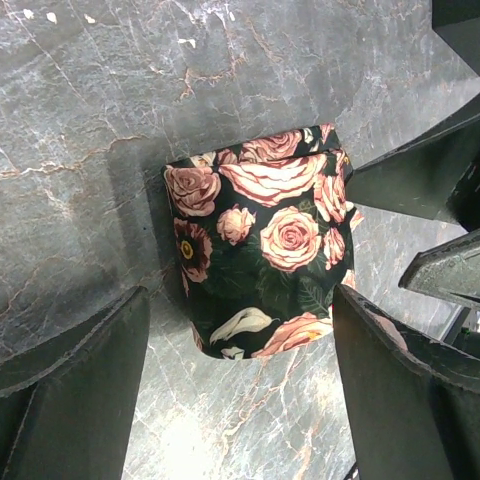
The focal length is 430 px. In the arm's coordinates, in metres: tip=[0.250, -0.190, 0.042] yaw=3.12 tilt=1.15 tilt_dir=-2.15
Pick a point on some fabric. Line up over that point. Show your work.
Fabric: at (265, 217)
Where the gripper would land: (239, 295)
Gap right in the picture ≈ -0.002 m
Gap up in the picture ≈ 0.026 m
Picture right, in the arm's axes = (cos(yaw), sin(yaw)) = (cos(3.12), sin(3.12)) = (-1.000, 0.022)
Picture up, in the arm's axes = (-sin(yaw), cos(yaw)) = (-0.022, -1.000)
Move = gap right * picture right + gap up * picture up = -0.002 * (-1.000, 0.022) + 0.026 * (-0.022, -1.000) = (0.001, -0.026) m
Goal = tip + move = (0.250, -0.190) + (0.001, -0.026) = (0.251, -0.216) m
Length of the move = sqrt(0.001^2 + (-0.026)^2) = 0.026 m
Already lined up (within 0.02 m)? 0.026 >= 0.02, so no
